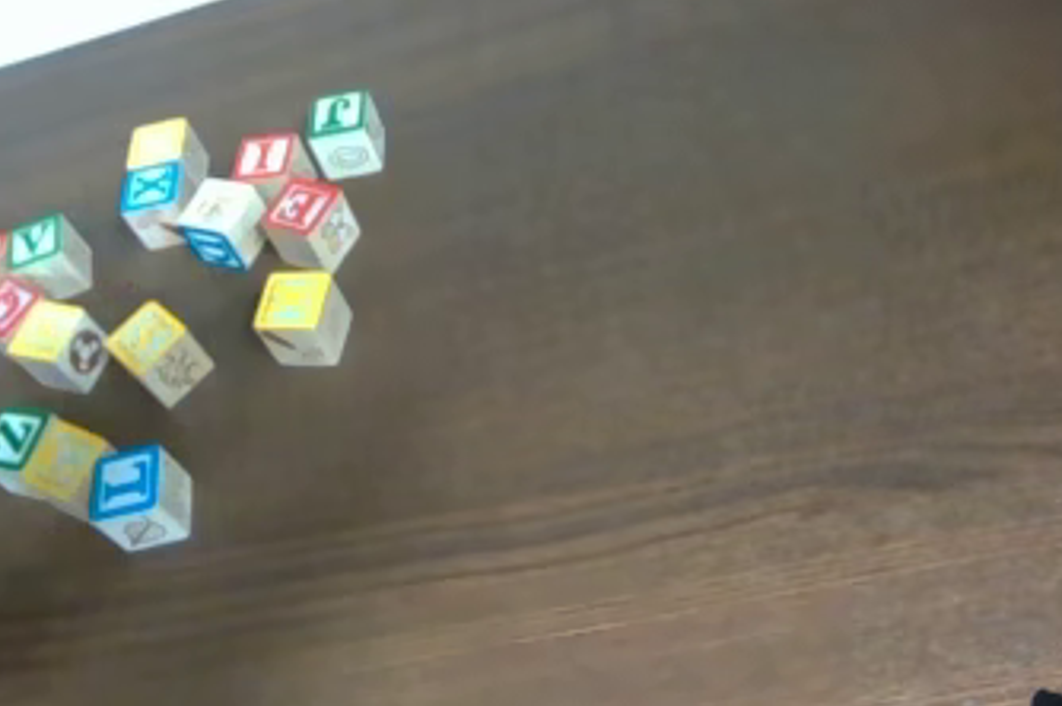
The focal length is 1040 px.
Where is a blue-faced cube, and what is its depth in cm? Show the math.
Location: (138, 481)
Opposite edges: (141, 446), (141, 548)
Apparent size = 548 − 446 = 102 px
Real size ≈ 4.2 cm
Depth = focal length × real size ÷ apparent size = 1040 × 4.2 ÷ 102 = 42.8 cm
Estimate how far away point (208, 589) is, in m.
0.419
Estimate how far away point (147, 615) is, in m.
0.420
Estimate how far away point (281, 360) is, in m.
0.471
